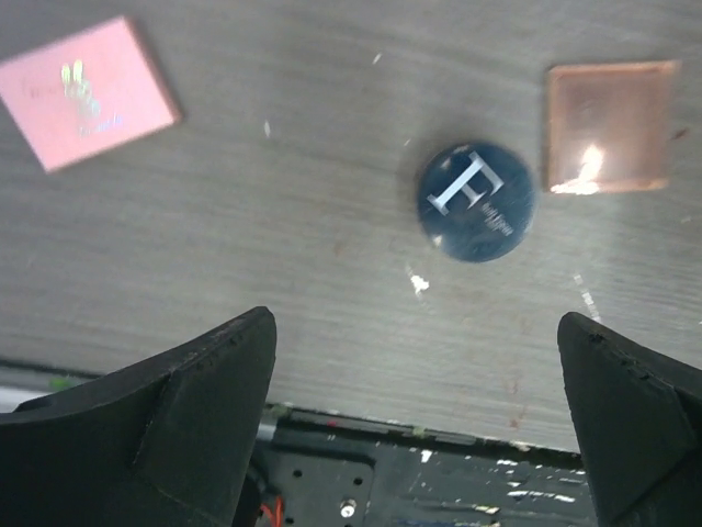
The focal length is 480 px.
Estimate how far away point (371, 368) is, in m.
0.302
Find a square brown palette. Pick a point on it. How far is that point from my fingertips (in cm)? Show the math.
Where the fingertips would meet: pixel (415, 323), depth ≈ 14.9 cm
Square brown palette: pixel (608, 126), depth ≈ 26.0 cm
Forward = object depth - fingertip depth = 26.0 - 14.9 = 11.1 cm
Right of the fingertips ≈ 10.5 cm
Down from the fingertips ≈ -9.5 cm
Total distance = sqrt(forward^2 + right^2 + down^2) = sqrt(11.1^2 + 10.5^2 + (-9.5)^2) = 18.0 cm
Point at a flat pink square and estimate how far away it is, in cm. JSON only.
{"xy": [81, 94], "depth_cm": 23.3}
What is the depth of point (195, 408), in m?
0.097
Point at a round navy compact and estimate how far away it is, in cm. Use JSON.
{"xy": [475, 202], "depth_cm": 24.7}
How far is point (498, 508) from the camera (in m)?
0.342
